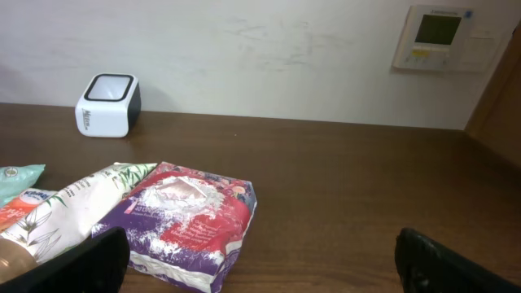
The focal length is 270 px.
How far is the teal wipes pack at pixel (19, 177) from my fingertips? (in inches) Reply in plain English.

Distance from the claw tips to the teal wipes pack at pixel (19, 177) is estimated at 14.9 inches.

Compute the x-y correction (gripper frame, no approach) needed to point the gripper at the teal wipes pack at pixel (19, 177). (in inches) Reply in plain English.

The in-plane displacement from the gripper axis to the teal wipes pack at pixel (19, 177) amounts to 11.8 inches left and 4.0 inches down.

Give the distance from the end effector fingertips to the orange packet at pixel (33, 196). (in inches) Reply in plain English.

The distance separating the orange packet at pixel (33, 196) from the fingertips is 13.4 inches.

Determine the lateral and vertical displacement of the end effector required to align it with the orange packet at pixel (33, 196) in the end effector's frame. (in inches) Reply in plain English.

To line the gripper up with the orange packet at pixel (33, 196) in its own frame, it should move 10.5 inches left and 4.4 inches down.

